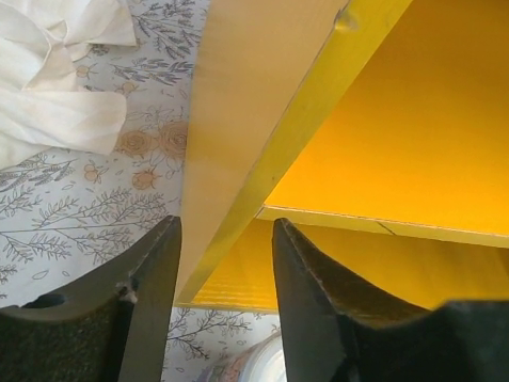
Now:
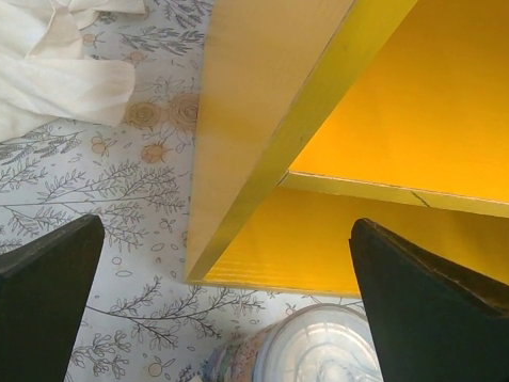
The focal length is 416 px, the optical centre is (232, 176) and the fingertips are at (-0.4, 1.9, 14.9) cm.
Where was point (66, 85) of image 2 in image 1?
[60, 116]
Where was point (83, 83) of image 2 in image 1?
[77, 114]
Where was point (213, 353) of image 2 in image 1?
[202, 374]
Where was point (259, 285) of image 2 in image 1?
[246, 307]
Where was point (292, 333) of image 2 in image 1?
[272, 353]
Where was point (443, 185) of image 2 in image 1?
[406, 215]
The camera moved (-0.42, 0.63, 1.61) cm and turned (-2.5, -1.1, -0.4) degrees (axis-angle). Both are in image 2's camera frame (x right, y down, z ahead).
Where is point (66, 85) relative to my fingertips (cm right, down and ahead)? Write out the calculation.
In image 1: (60, 116)
Lens distortion: small
Without the rotation = (60, 116) rotated by (2.5, 1.1, 0.4) degrees = (69, 97)
Disparity in y = 97 − 85 = 12 px
Pixels from centre = 97 − 176 = -79 px
Depth = (focal length × move down − pixels from centre × move ahead) ÷ disparity = (416 × 0.63 − (-79) × 1.61) ÷ 12 = (262.08 − (-127.19)) ÷ 12 = 389.27 ÷ 12 = 32.4 cm
Right of the camera = (x − centre x) × depth ÷ focal length = (66 − 232) × 32.4 ÷ 416 = -12.9 cm
Down from the camera = (y − centre y) × depth ÷ focal length = (85 − 176) × 32.4 ÷ 416 = -7.1 cm
From the fingertips = (right, down, depth) − fingertips = (-12.9, -7.1, 32.4) − (-0.4, 1.9, 14.9) = (-12.5, -9.0, 17.5) cm
Would closing now pinch that exact spot? no
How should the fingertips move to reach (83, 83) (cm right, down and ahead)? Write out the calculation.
In image 1: (77, 114)
Lens distortion: small
Without the rotation = (77, 114) rotated by (2.5, 1.1, 0.4) degrees = (85, 95)
Disparity in y = 95 − 83 = 12 px
Pixels from centre = 95 − 176 = -81 px
Depth = (focal length × move down − pixels from centre × move ahead) ÷ disparity = (416 × 0.63 − (-81) × 1.61) ÷ 12 = (262.08 − (-130.41)) ÷ 12 = 392.49 ÷ 12 = 32.7 cm
Right of the camera = (x − centre x) × depth ÷ focal length = (83 − 232) × 32.7 ÷ 416 = -11.7 cm
Down from the camera = (y − centre y) × depth ÷ focal length = (83 − 176) × 32.7 ÷ 416 = -7.3 cm
From the fingertips = (right, down, depth) − fingertips = (-11.7, -7.3, 32.7) − (-0.4, 1.9, 14.9) = (-11.3, -9.2, 17.8) cm
Would closing now pinch that exact spot? no
